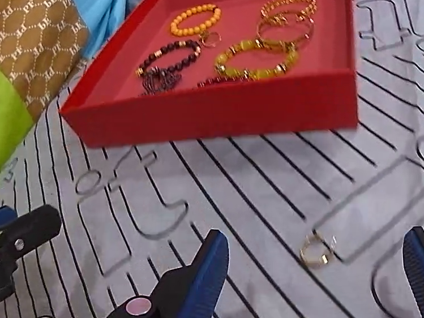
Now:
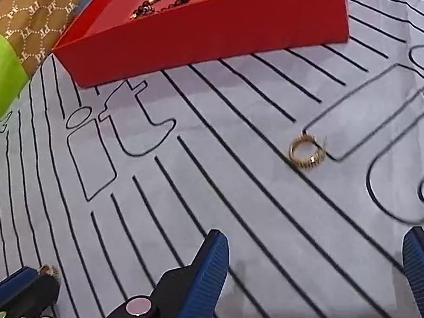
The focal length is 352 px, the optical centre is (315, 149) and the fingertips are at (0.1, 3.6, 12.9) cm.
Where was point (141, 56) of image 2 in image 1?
[150, 128]
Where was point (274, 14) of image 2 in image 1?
[284, 104]
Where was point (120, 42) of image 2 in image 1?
[129, 114]
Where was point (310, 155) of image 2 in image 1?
[320, 256]
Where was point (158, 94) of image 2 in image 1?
[169, 170]
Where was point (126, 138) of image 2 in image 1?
[138, 216]
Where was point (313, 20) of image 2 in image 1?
[323, 109]
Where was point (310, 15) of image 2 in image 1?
[320, 105]
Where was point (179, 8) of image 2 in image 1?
[188, 85]
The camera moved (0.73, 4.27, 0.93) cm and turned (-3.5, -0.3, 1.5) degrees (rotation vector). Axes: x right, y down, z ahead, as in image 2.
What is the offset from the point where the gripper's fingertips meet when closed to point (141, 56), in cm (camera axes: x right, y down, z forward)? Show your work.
Same point in image 1: (150, 128)
Lens distortion: too large to triangulate
Depth ≈ 23.3 cm
Right of the camera ≈ -12.9 cm
Down from the camera ≈ -7.0 cm
Offset = (right, down, depth) - fingertips = (-12.9, -7.0, 23.3) - (0.1, 3.6, 12.9) = (-13.0, -10.6, 10.4) cm
If I closed now, would that point be between the fingertips? no
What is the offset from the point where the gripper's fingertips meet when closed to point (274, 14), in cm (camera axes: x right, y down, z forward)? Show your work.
Same point in image 1: (284, 104)
Lens distortion: too large to triangulate
Depth ≈ 20.7 cm
Right of the camera ≈ -2.5 cm
Down from the camera ≈ -8.5 cm
Offset = (right, down, depth) - fingertips = (-2.5, -8.5, 20.7) - (0.1, 3.6, 12.9) = (-2.6, -12.1, 7.8) cm
If I closed now, would that point be between the fingertips? no
